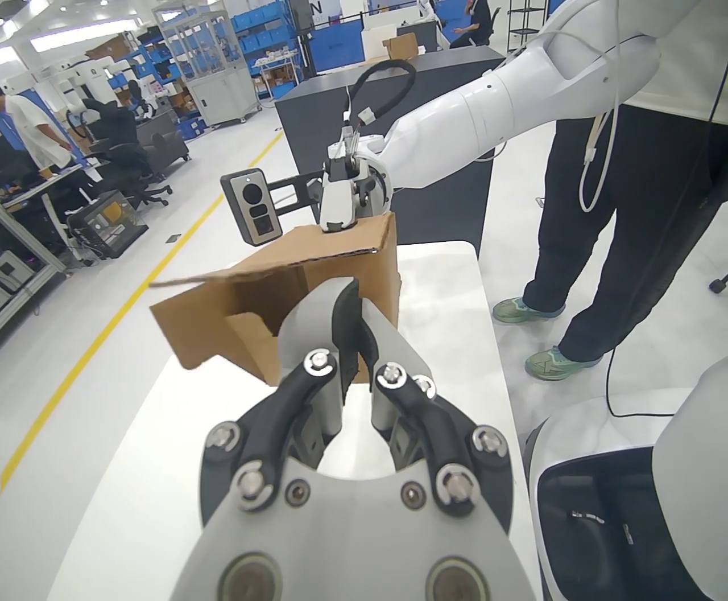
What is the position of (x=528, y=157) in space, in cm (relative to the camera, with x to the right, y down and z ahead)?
(140.9, -117.5, 212.7)

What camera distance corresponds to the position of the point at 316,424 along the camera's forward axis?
8.8 centimetres

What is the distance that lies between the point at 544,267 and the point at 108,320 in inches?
98.26

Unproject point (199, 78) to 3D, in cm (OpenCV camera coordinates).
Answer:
(-269.6, -391.9, 446.5)

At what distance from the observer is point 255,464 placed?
0.199ft

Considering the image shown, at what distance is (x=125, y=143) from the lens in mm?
3015

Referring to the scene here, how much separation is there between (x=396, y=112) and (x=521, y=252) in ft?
3.423

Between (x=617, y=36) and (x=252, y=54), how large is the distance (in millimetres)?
6710

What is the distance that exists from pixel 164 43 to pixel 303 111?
21.393ft

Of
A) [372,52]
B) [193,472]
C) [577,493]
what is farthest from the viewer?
[372,52]

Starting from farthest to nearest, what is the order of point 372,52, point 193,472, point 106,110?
1. point 106,110
2. point 372,52
3. point 193,472

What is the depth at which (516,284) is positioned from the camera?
1.327 m

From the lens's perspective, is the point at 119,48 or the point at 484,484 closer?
the point at 484,484

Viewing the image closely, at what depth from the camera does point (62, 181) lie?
2.156 meters

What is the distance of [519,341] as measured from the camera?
1.117 meters

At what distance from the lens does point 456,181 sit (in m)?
1.025

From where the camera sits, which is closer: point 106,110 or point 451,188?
point 451,188

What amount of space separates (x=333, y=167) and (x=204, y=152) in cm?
500.4

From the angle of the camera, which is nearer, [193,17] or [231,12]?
[193,17]

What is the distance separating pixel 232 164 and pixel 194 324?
158.41 inches

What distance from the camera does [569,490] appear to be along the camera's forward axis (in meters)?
0.582

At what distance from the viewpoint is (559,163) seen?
26.55 inches

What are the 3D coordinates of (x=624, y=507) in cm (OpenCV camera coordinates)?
(60.3, 45.8, 53.6)
